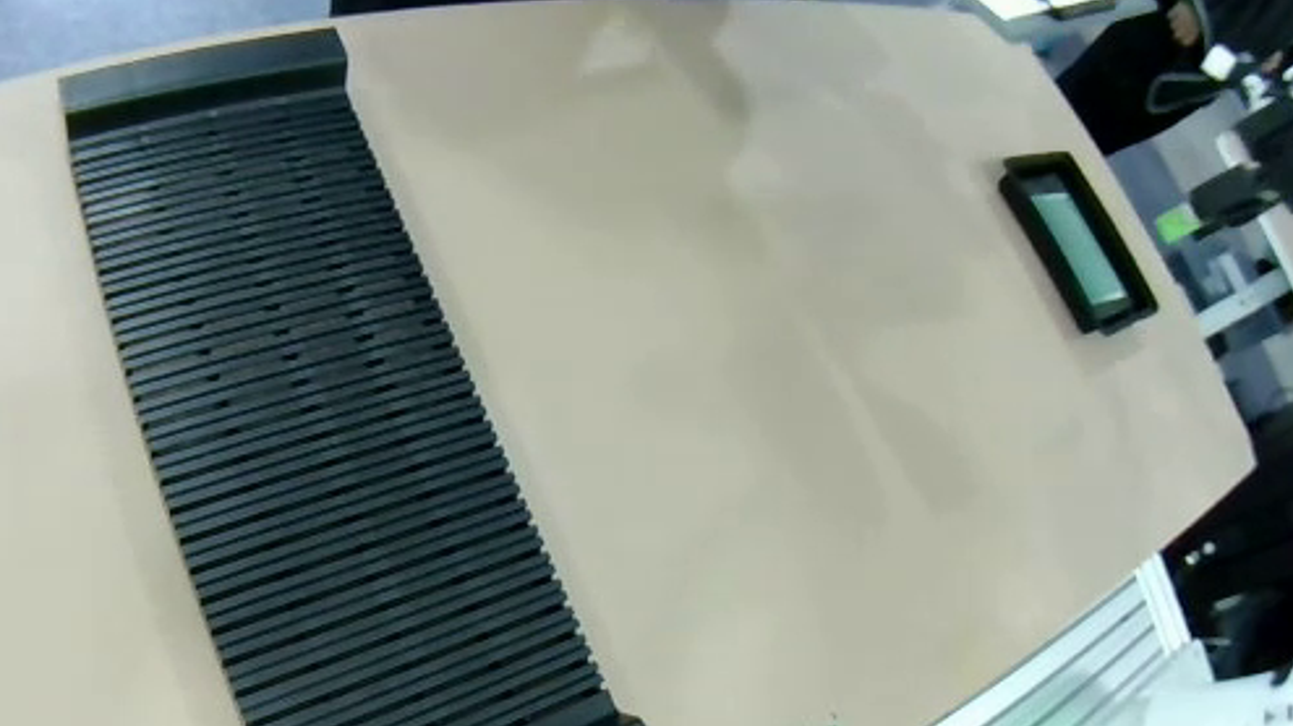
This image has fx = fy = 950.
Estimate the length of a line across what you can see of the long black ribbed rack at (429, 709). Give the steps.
Actual span: about 17.4 cm
Opposite edges: (170, 515), (469, 383)
Span in pixels = sqrt((469 - 170)^2 + (515 - 383)^2) = 327 px
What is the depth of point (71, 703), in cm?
41.0
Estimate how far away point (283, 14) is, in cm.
169.2
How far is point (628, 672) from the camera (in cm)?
51.7
